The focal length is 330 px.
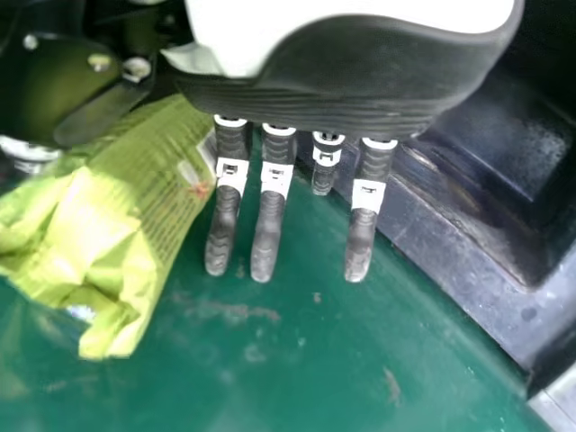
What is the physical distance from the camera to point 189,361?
10.5 cm

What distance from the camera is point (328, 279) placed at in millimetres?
191

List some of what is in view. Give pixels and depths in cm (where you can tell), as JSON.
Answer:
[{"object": "green biscuit packet", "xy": [109, 226]}, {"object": "table", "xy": [269, 370], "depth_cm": 11.8}]

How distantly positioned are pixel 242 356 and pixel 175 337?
27mm

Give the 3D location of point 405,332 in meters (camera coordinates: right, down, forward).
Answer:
(0.062, 0.081, 0.176)

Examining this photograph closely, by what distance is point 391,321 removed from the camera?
18.0cm

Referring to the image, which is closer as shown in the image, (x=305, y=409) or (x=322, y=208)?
(x=305, y=409)

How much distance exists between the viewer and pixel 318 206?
10.38 inches

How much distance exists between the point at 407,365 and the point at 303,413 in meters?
0.07

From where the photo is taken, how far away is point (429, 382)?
0.479ft

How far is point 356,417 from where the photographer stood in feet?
0.37

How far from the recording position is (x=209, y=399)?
0.314ft

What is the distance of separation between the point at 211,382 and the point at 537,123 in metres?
0.56

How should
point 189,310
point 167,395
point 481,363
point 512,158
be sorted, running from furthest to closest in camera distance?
point 512,158 → point 481,363 → point 189,310 → point 167,395

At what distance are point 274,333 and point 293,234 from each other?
8.7cm

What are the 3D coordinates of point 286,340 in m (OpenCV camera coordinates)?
(-0.006, 0.064, 0.136)

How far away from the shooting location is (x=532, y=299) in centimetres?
17.0

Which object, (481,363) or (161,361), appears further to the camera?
(481,363)
